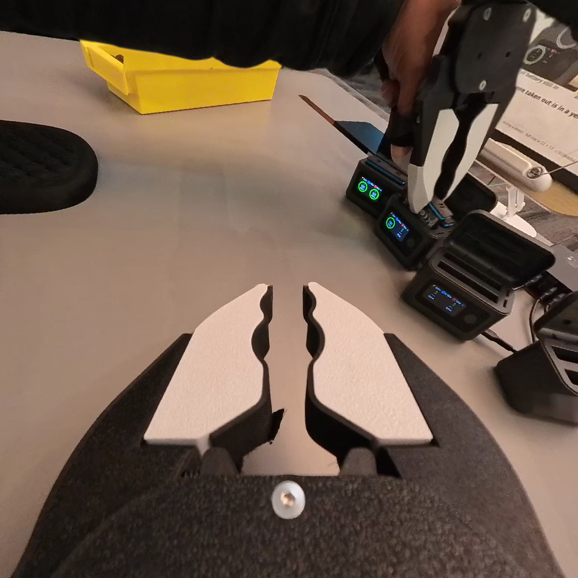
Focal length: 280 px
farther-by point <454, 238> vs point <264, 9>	6.2 cm
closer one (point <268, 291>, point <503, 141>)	point <268, 291>
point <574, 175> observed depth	28.0 cm
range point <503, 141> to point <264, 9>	27.9 cm
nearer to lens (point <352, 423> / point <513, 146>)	point <352, 423>
